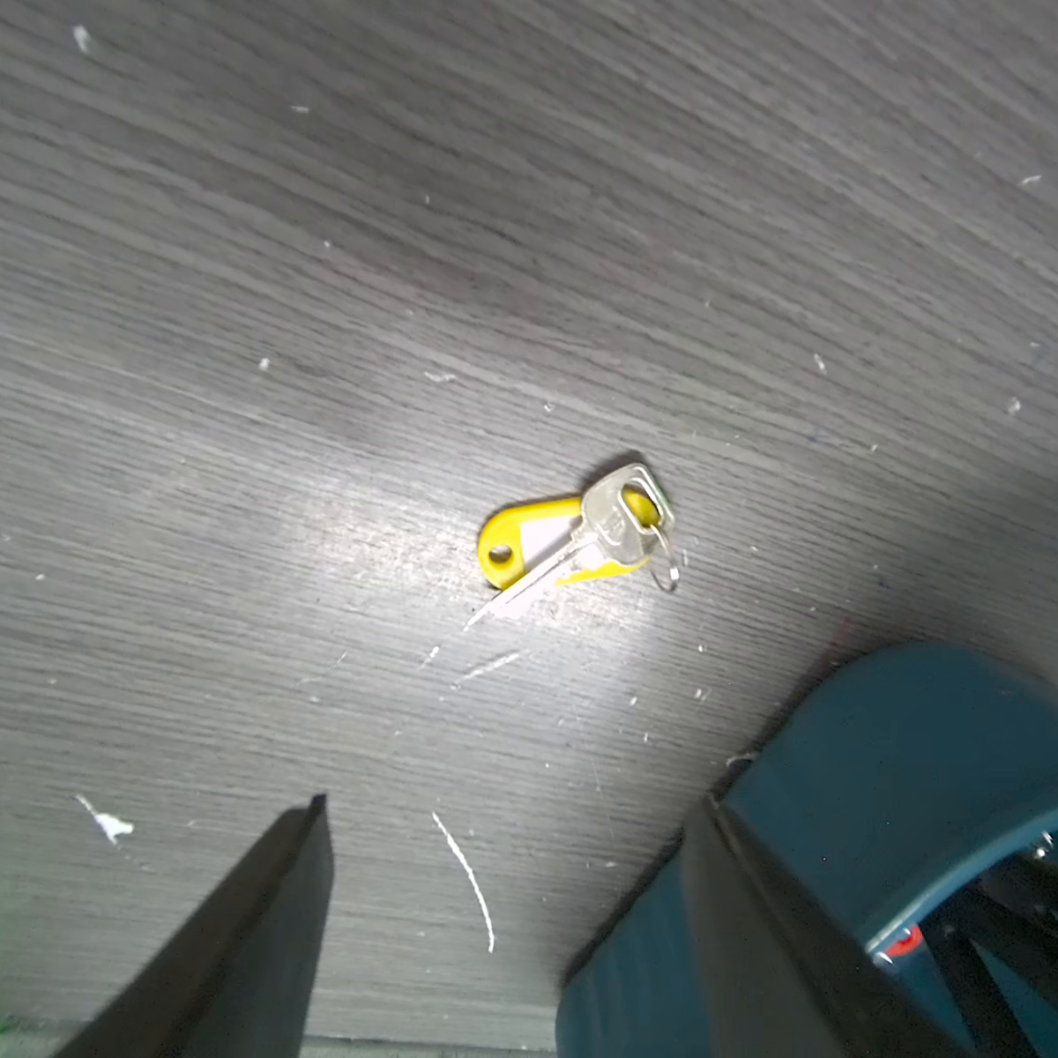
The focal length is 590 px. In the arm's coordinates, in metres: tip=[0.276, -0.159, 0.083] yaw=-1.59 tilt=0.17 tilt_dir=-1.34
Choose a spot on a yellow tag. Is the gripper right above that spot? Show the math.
Yellow tag: at (525, 531)
Going straight down, the gripper lands at: (448, 596)
Gap right in the image ~ 0.020 m
Gap up in the image ~ 0.018 m
Image right, in the arm's axes = (cos(yaw), sin(yaw)) = (cos(-1.59), sin(-1.59)) = (-0.019, -1.000)
Image up, in the arm's axes = (-sin(yaw), cos(yaw)) = (1.000, -0.019)
Move = gap right * image right + gap up * image up = 0.020 * (-0.019, -1.000) + 0.018 * (1.000, -0.019) = (0.018, -0.020) m
Target = tip + move = (0.276, -0.159) + (0.018, -0.020) = (0.294, -0.179) m
Distance to move = sqrt(0.018**2 + (-0.020)**2) = 0.027 m
Lined up (within 0.02 m)? 0.027 >= 0.02, so no
